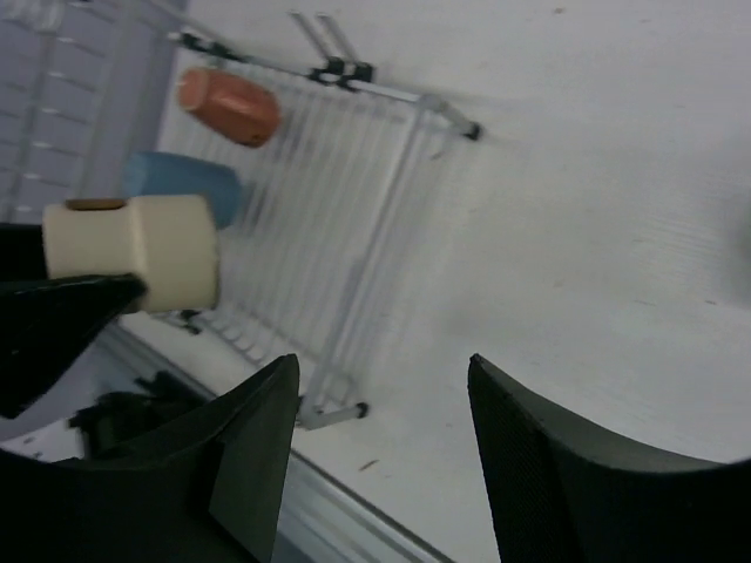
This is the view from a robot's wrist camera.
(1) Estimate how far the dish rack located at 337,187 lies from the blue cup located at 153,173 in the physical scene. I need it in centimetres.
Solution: About 18.7 cm.
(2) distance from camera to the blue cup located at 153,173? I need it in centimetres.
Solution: About 45.5 cm.
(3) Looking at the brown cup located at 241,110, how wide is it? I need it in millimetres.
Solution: About 59 mm.
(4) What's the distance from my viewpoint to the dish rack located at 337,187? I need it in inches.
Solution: About 20.2 in.
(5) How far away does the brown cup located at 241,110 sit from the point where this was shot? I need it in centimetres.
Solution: About 44.8 cm.
